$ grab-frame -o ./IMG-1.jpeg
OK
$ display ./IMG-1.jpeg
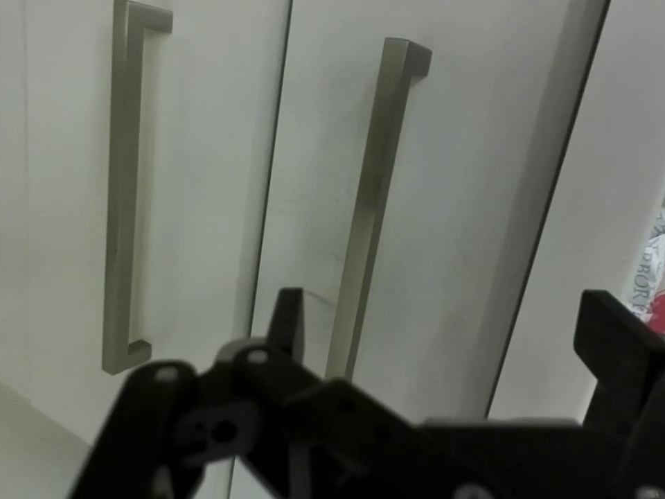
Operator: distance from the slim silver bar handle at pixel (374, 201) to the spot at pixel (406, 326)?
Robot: Roughly 0.084 m
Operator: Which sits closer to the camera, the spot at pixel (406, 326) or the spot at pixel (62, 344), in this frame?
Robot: The spot at pixel (406, 326)
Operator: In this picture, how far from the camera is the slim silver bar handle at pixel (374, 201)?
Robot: Roughly 0.255 m
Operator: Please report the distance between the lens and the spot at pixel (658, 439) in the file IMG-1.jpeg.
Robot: Roughly 0.081 m
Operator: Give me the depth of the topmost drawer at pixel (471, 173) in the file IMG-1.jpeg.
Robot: Roughly 0.259 m
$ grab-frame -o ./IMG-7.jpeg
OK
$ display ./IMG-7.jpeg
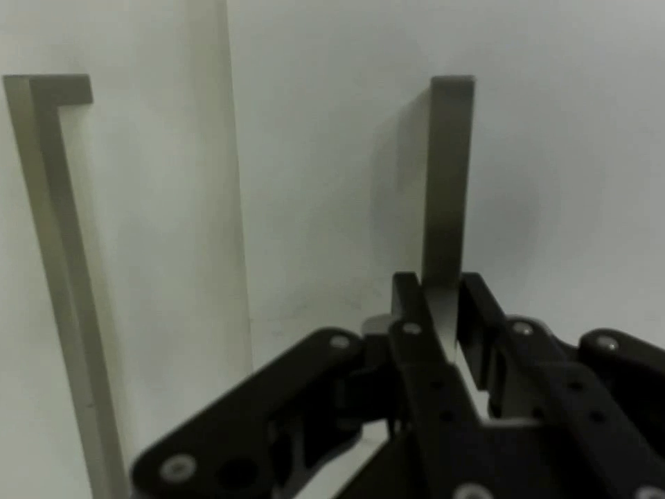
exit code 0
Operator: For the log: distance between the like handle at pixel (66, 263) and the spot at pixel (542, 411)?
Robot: Roughly 0.221 m
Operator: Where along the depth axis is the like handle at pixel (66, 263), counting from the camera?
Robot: Roughly 0.241 m
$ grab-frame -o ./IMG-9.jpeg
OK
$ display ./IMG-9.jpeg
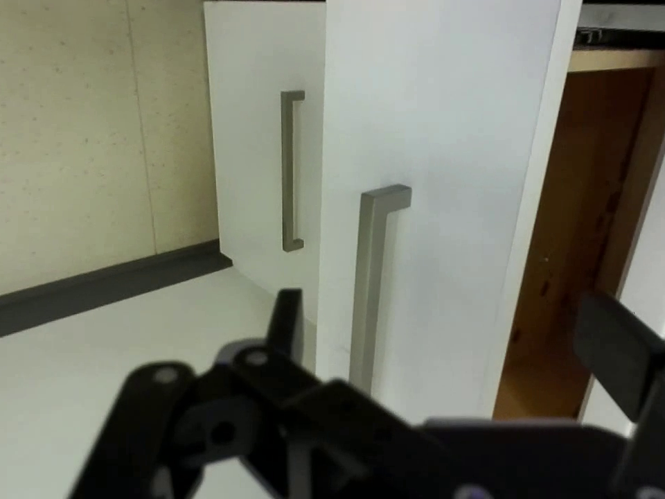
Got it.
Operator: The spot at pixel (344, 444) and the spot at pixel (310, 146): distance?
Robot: Roughly 0.693 m
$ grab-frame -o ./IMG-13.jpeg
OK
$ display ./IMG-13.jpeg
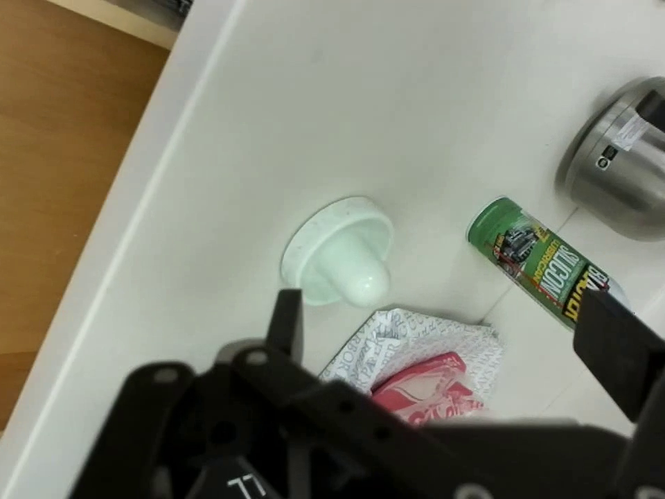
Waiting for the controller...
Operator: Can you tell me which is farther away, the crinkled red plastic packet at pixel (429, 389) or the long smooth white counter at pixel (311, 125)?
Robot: The crinkled red plastic packet
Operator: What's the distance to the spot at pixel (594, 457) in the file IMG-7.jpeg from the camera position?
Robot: Roughly 0.076 m
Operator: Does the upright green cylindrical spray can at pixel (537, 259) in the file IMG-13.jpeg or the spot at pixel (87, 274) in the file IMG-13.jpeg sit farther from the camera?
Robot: The upright green cylindrical spray can at pixel (537, 259) in the file IMG-13.jpeg
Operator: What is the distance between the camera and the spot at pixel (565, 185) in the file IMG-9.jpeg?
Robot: Roughly 0.472 m
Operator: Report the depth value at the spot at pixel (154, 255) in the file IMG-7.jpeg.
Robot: Roughly 0.269 m
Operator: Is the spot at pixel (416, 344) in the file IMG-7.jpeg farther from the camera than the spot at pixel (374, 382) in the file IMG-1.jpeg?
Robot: No
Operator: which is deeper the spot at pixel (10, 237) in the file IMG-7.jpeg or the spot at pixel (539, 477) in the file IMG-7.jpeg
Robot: The spot at pixel (10, 237) in the file IMG-7.jpeg
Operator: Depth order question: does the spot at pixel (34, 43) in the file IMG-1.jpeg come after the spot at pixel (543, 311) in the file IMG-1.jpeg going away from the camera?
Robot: Yes
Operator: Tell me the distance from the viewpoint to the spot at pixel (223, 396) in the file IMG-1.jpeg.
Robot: Roughly 0.112 m
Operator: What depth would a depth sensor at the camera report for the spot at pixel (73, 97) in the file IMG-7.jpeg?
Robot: Roughly 0.233 m
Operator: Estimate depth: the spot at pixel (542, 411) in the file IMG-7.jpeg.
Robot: Roughly 0.095 m
